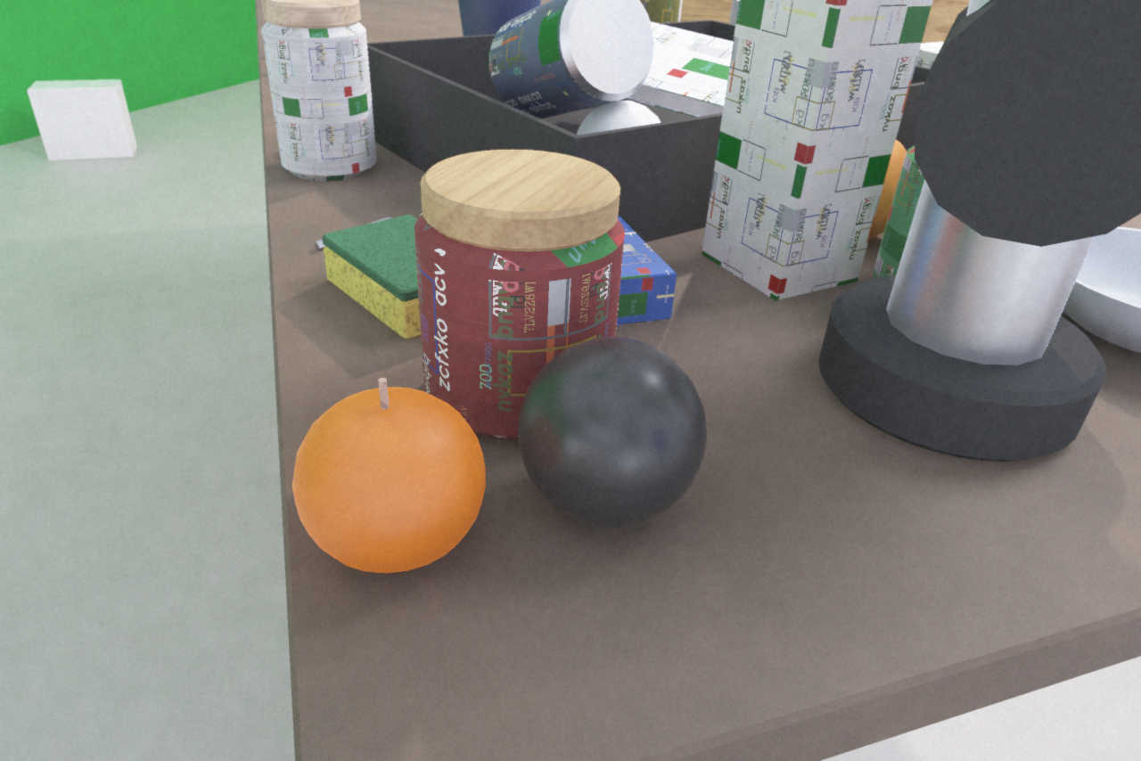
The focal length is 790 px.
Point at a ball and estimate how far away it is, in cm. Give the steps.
Location: (611, 431)
Edge pixels: (575, 345), (648, 519)
Size in the image = √((648 − 575)² + (519 − 345)²) = 189 px
Real size ≈ 6.3 cm
Depth = focal length × real size / size in the image = 790 × 6.3 / 189 = 26.3 cm
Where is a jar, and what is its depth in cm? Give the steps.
Location: (320, 87)
Edge pixels: (271, 92), (369, 84)
Size in the image = √((369 − 271)² + (92 − 84)²) = 98 px
Real size ≈ 6.7 cm
Depth = focal length × real size / size in the image = 790 × 6.7 / 98 = 54.0 cm
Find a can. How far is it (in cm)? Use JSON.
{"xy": [571, 55], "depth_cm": 49.8}
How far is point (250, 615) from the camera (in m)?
1.093
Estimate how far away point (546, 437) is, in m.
0.256
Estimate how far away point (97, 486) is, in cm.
129.6
